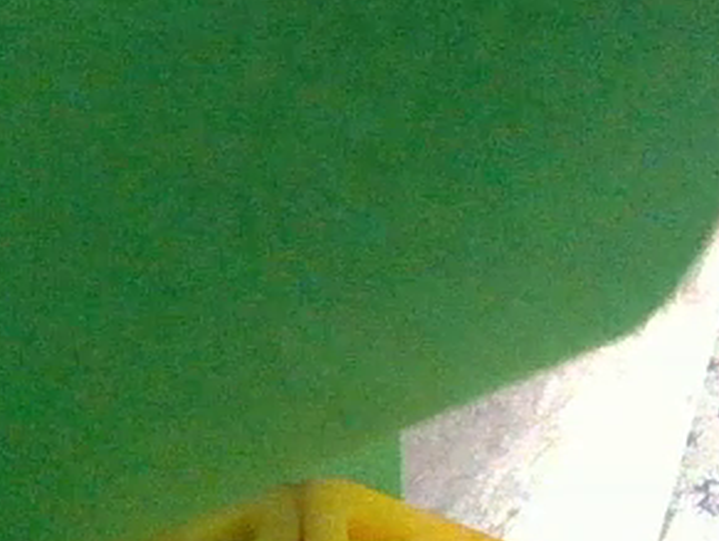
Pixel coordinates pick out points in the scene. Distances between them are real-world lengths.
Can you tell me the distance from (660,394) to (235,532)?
1.117 feet

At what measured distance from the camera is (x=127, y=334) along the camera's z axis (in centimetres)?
7.1

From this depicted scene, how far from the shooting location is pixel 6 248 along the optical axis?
6.1 cm

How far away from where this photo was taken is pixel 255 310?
0.256 ft

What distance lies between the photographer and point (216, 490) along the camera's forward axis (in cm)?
8.3

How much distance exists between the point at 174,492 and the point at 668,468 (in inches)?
18.51

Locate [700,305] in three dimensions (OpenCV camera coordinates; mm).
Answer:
(146, 14, 434)

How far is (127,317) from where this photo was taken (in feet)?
0.23

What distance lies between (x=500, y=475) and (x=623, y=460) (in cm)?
17.0

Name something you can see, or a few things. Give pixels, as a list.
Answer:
- paper (218, 20)

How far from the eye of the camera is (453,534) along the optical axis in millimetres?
80

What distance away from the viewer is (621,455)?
1.136 feet

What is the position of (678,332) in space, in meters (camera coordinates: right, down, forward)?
(0.123, 0.023, 0.391)

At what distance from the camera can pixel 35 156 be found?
0.06 metres
